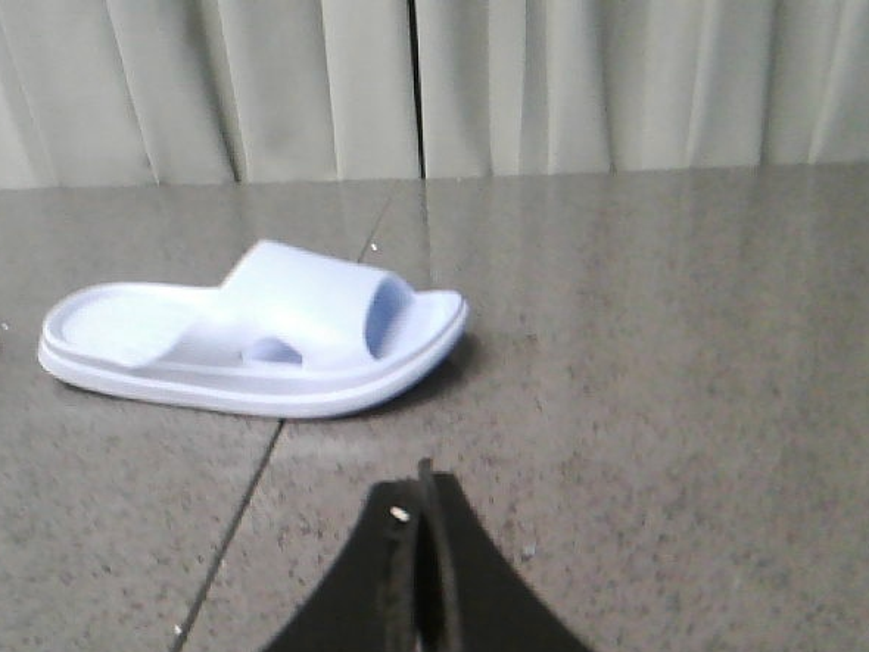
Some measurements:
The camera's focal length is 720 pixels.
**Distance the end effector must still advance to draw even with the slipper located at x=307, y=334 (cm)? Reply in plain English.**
Moving straight along its axis, the tool tip reaches the level of the slipper located at x=307, y=334 after 24.0 centimetres.

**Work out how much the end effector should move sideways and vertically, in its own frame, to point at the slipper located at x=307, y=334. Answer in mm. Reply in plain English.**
The in-plane displacement from the gripper axis to the slipper located at x=307, y=334 amounts to 52 millimetres to the left and 55 millimetres down.

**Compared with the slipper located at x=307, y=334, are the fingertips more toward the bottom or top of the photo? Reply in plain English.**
The fingertips are closer to the bottom edge than the slipper located at x=307, y=334.

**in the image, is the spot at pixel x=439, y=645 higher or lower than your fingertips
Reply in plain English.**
In the image, the spot at pixel x=439, y=645 appears lower than the fingertips.

